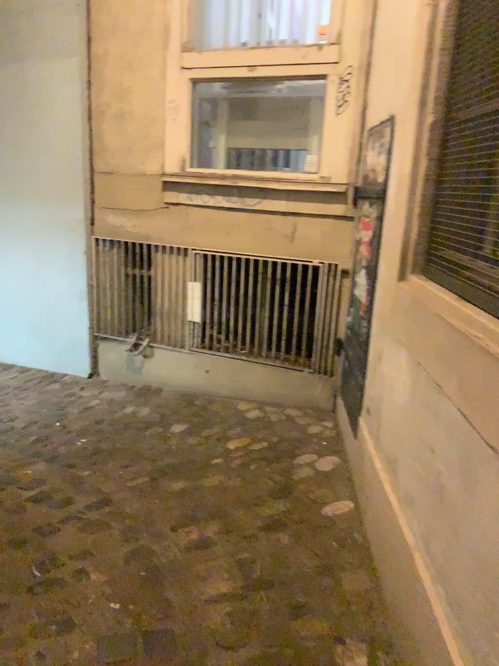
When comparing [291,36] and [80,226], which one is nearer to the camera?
[291,36]

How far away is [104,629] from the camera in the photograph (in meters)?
1.53

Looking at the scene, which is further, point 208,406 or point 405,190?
point 208,406

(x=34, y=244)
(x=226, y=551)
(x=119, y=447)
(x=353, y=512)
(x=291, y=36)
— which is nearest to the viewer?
(x=226, y=551)

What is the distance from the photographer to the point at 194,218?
3010mm

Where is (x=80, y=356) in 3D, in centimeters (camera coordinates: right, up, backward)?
(-109, -20, -356)

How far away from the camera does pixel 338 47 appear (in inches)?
99.2

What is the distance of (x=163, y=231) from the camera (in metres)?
3.12

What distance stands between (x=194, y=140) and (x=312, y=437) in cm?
167

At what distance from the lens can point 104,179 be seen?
3217 mm

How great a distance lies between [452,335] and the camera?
1.20m

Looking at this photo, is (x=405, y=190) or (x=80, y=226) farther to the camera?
(x=80, y=226)

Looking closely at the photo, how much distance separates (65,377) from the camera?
3627mm

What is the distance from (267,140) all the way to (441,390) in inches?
81.7

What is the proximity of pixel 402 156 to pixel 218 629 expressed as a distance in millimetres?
1591

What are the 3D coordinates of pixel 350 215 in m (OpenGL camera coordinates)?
(0.49, 0.53, -2.64)

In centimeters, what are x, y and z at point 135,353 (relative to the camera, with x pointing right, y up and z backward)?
(-70, -17, -338)

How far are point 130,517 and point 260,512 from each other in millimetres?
487

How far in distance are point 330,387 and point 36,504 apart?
5.19 ft

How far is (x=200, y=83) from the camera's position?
2.89 m

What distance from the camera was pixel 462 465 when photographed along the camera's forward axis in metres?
1.10

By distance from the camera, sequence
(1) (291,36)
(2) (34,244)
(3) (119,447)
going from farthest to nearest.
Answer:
(2) (34,244), (1) (291,36), (3) (119,447)

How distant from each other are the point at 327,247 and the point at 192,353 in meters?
1.03
